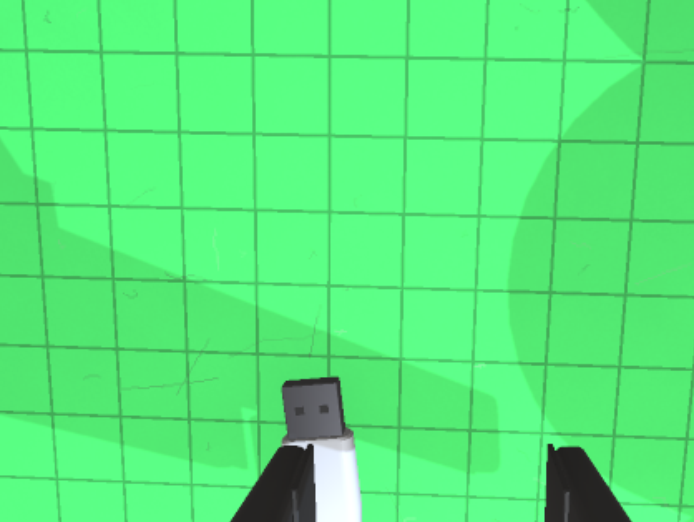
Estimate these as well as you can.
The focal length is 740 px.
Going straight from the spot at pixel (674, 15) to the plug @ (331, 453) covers 11 cm.
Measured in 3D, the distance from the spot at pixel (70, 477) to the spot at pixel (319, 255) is 8 cm.
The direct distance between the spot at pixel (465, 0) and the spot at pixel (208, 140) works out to 6 cm.
